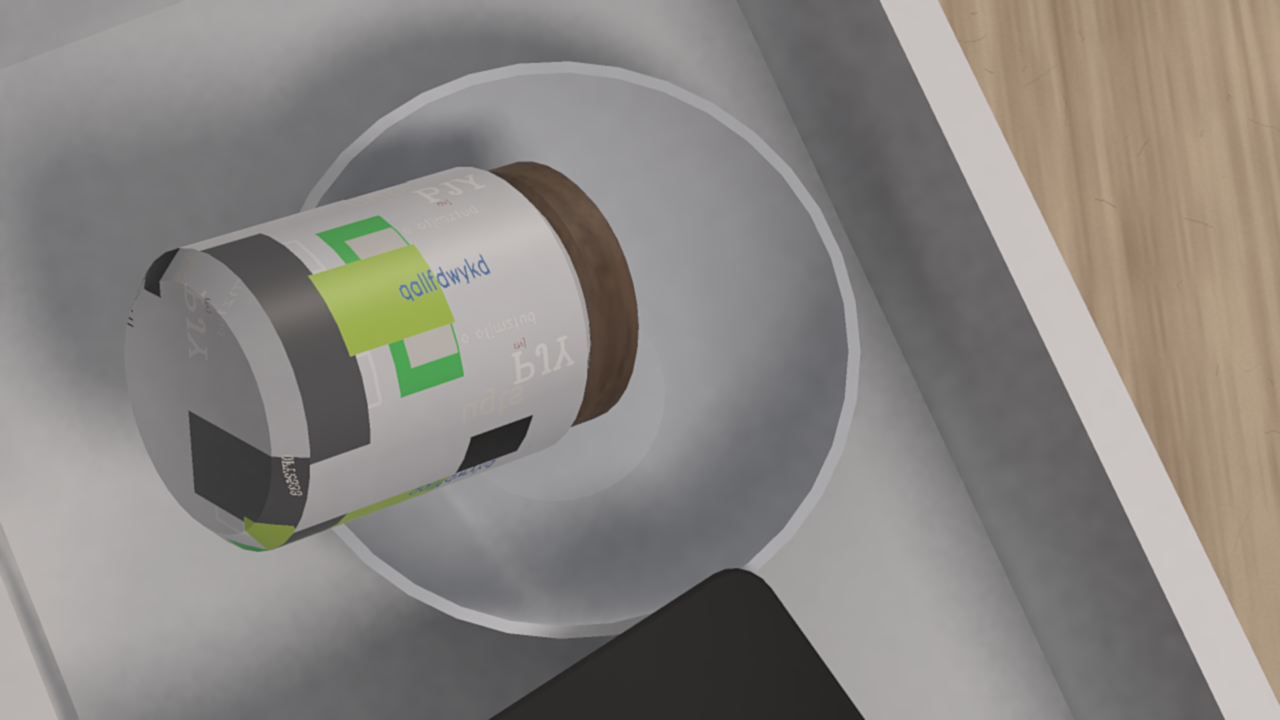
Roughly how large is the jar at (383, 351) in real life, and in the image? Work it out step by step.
True size ≈ 12.0 cm
Endpoints: (137, 425), (631, 277)
Size in pixels = √((631 - 137)² + (425 - 277)²) = 516 px
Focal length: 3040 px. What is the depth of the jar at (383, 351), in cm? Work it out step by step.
Depth = focal length × true size / size in pixels = 3040 × 12.0 / 516 = 70.7 cm
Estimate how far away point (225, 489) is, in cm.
68.3
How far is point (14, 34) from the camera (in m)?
0.79
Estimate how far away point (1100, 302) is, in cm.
82.1
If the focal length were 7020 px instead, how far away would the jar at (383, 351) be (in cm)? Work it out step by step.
Depth = focal length × true size / size in pixels = 7020 × 12.0 / 516 = 163.3 cm
